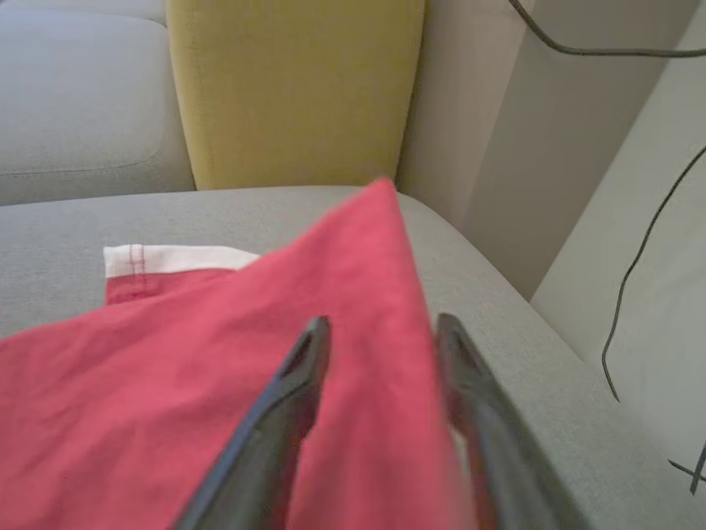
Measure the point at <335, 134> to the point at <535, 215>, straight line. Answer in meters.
0.310
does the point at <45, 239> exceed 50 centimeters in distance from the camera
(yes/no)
No
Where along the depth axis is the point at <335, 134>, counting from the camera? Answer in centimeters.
51.8
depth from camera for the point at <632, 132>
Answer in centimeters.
47.2
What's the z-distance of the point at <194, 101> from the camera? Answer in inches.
18.8
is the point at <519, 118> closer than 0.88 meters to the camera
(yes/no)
Yes
